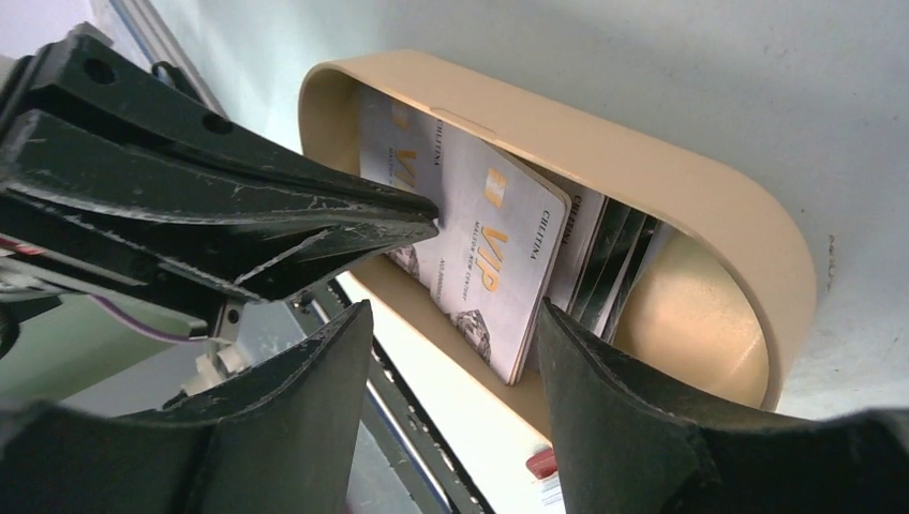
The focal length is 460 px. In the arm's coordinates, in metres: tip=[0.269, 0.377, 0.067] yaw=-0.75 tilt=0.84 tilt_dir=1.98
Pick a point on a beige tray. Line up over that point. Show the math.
Beige tray: at (717, 316)
Spot straight below the gripper: (502, 279)
Gap right in the picture ≈ 0.062 m
Gap up in the picture ≈ 0.006 m (measured parallel to the ground, though from here the point appears below the landing spot)
Picture right, in the arm's axes = (cos(yaw), sin(yaw)) = (cos(-0.75), sin(-0.75)) = (0.732, -0.682)
Picture up, in the arm's axes = (-sin(yaw), cos(yaw)) = (0.682, 0.732)
Move = gap right × picture right + gap up × picture up = 0.062 × (0.732, -0.682) + 0.006 × (0.682, 0.732) = (0.049, -0.038) m
Goal = tip + move = (0.269, 0.377) + (0.049, -0.038) = (0.318, 0.339) m
Length of the move = √(0.049² + (-0.038)²) = 0.062 m
Lined up before the move (within 0.02 m)? 0.062 ≥ 0.02, so no
